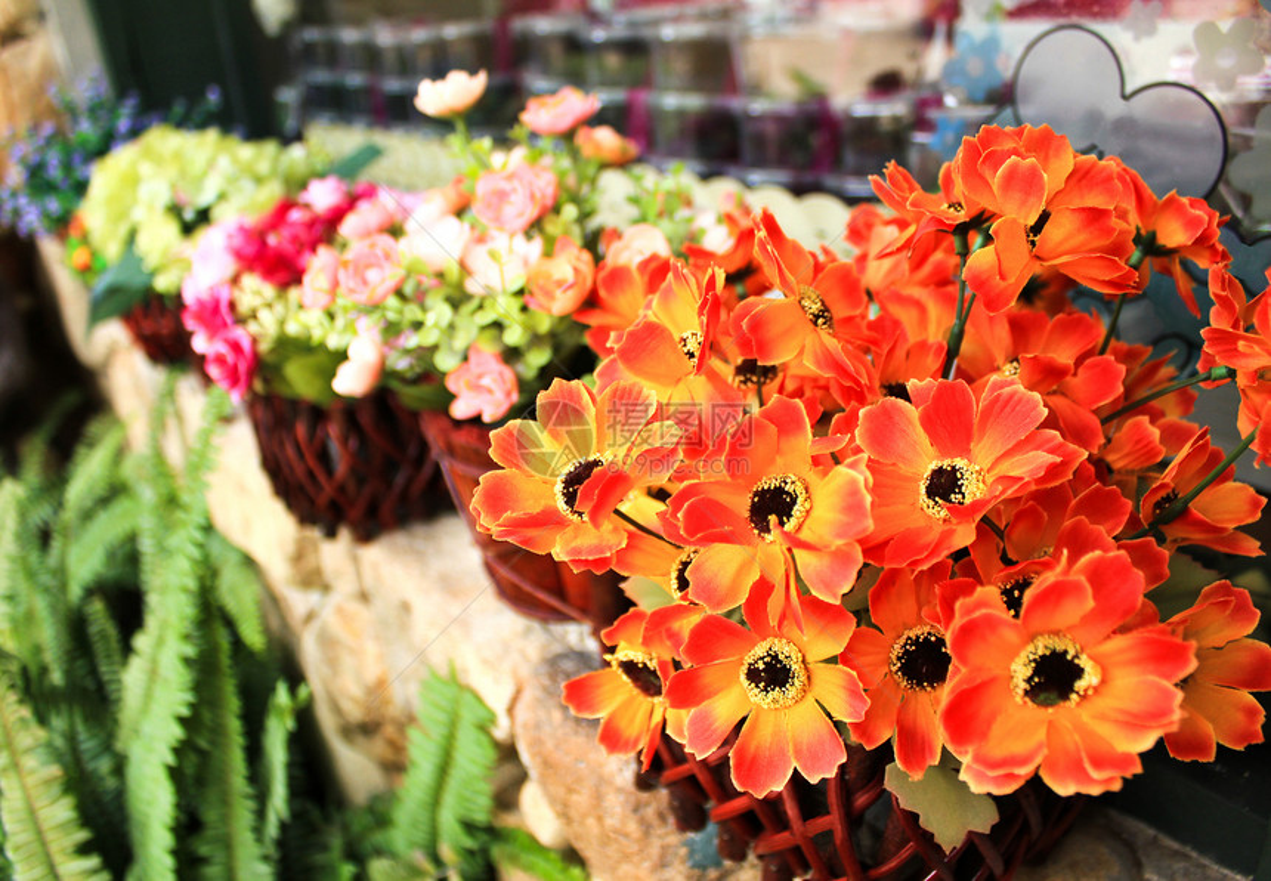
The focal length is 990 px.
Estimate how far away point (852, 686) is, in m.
0.314
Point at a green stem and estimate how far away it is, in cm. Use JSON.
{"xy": [1171, 389], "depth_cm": 33.5}
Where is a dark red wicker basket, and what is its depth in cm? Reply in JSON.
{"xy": [512, 560], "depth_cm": 57.2}
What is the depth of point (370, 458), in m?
0.699
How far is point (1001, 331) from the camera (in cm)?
36.9
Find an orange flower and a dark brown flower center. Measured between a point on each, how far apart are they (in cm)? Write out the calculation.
Orange flower: at (1061, 680), depth: about 27.5 cm
Dark brown flower center: at (1054, 671), depth: about 27.6 cm
Offset in the image plane: about 0.3 cm
Depth offset = 27.6 - 27.5 = 0.1 cm
Total distance = sqrt(offset in the image plane^2 + depth offset^2) = sqrt(0.3^2 + 0.1^2) = 0.3 cm
